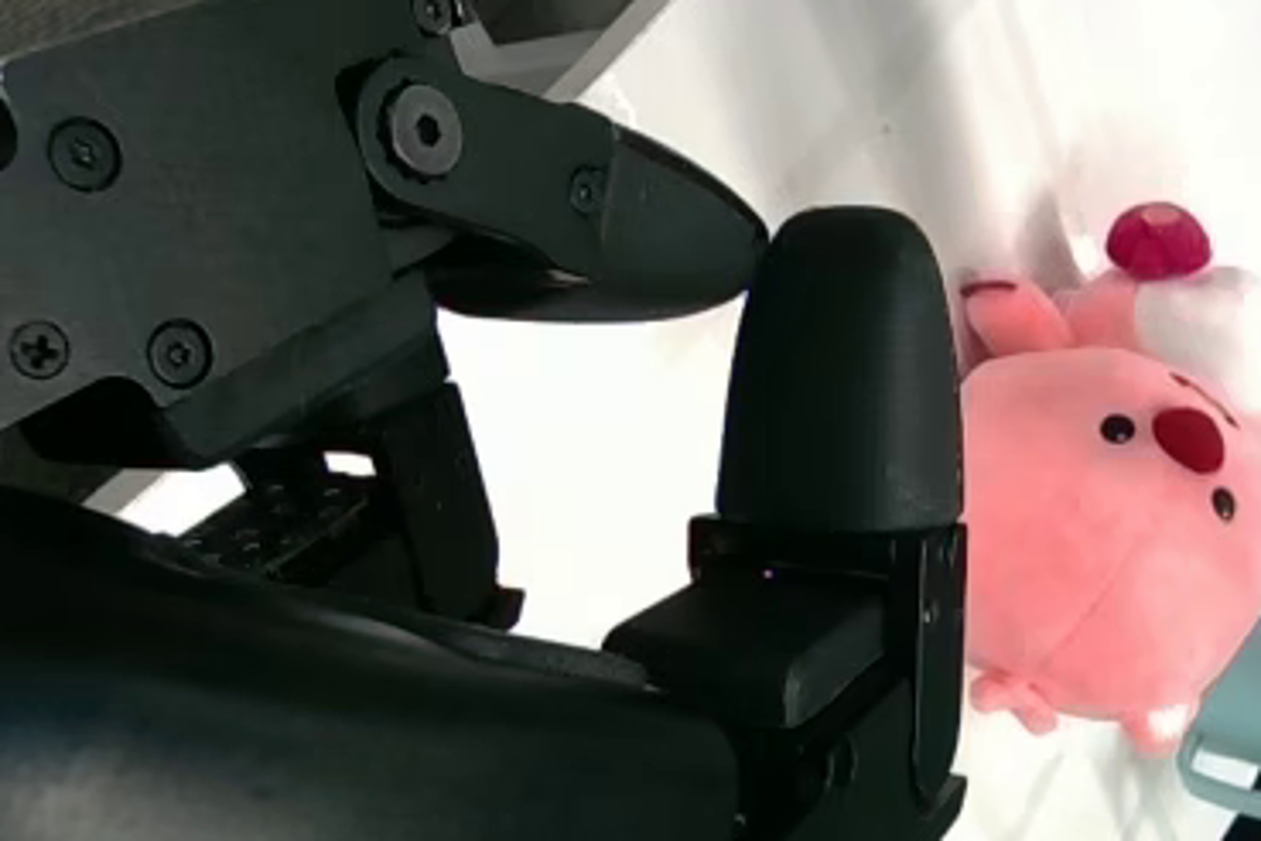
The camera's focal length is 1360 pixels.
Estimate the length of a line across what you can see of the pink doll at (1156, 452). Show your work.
Real size ≈ 18.4 cm
Edge pixels: (1156, 206), (1156, 746)
Size in the image = 746 − 206 = 540 px
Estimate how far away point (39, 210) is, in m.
0.07
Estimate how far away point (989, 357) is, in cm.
47.6
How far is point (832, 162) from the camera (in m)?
0.41
